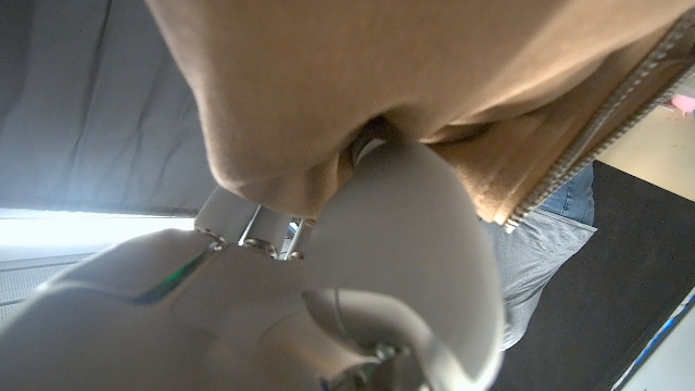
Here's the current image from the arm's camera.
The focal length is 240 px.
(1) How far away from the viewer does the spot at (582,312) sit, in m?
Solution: 1.38 meters.
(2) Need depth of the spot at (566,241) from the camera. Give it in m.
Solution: 1.00 meters.
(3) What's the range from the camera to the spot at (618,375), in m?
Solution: 1.25 meters.
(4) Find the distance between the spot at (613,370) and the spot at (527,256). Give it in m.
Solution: 0.87 meters.
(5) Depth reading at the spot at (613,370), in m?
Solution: 1.27 meters.
